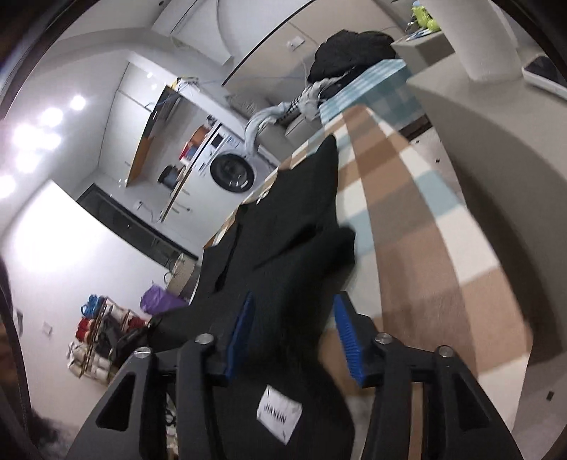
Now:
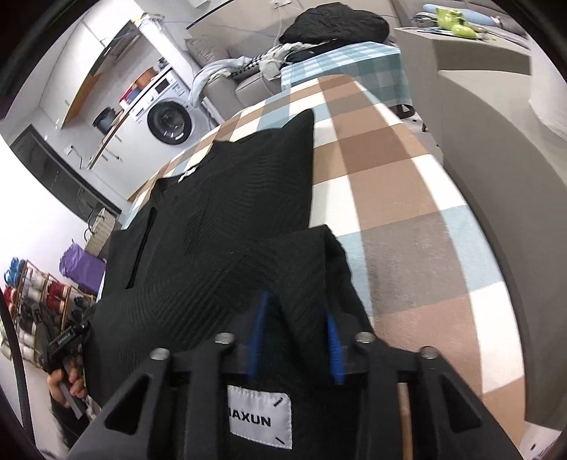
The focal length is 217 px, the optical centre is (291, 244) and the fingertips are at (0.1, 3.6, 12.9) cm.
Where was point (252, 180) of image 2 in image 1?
[301, 193]
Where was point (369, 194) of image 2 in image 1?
[375, 193]
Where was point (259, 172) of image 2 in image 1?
[304, 186]
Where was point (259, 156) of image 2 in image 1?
[304, 175]
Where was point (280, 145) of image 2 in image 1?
[313, 164]
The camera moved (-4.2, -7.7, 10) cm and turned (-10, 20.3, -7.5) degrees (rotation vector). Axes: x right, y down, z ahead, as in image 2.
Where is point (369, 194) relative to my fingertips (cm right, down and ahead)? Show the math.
Match in image 1: (375, 193)
Lens distortion: too large to triangulate
Depth ≈ 17.8 cm
Right of the camera ≈ 6.8 cm
Down from the camera ≈ -4.3 cm
Offset = (right, down, depth) - fingertips = (6.8, -4.3, 17.8) - (0.1, 3.6, 12.9) = (6.7, -7.9, 4.9) cm
If I closed now, would that point be between the fingertips? no
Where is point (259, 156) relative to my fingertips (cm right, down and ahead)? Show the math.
Match in image 1: (304, 175)
Lens distortion: too large to triangulate
Depth ≈ 26.4 cm
Right of the camera ≈ -4.1 cm
Down from the camera ≈ -11.4 cm
Offset = (right, down, depth) - fingertips = (-4.1, -11.4, 26.4) - (0.1, 3.6, 12.9) = (-4.2, -15.0, 13.5) cm
If I closed now, would that point be between the fingertips? no
